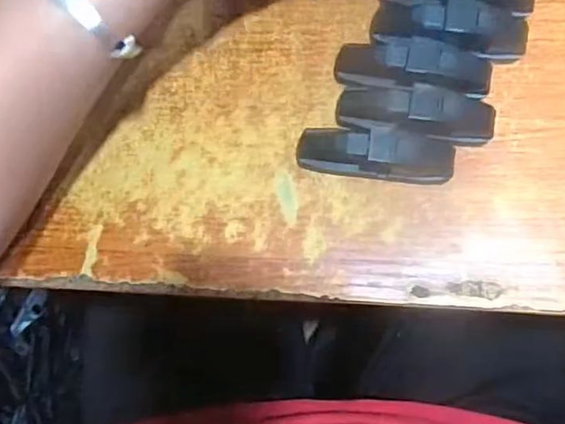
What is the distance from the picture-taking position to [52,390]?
65.8 cm

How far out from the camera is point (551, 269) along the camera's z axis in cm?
28.1

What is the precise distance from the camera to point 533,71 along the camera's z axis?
0.301 meters

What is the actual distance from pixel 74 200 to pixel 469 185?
0.200 meters

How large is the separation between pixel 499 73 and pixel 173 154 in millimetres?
170

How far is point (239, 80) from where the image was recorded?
31.7cm

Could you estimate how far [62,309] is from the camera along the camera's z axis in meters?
0.675

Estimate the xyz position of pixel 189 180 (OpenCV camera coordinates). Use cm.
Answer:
(-4.7, -1.6, 30.8)

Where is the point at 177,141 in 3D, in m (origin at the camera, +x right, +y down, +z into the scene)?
(-0.054, -0.036, 0.313)

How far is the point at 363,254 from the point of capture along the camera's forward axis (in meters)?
0.295

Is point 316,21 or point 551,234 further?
point 316,21

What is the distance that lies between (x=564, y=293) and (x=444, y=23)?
140 millimetres

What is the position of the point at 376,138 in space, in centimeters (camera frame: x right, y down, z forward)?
(4.4, -3.4, 28.3)

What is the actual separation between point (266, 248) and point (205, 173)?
0.050 m

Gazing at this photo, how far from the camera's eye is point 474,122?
0.287 m

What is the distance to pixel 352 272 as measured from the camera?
294 millimetres

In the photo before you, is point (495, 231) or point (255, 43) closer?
point (495, 231)

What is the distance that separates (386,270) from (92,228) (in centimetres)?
15.0

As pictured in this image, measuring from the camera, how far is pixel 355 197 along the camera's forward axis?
301mm

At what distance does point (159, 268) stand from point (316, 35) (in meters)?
0.145
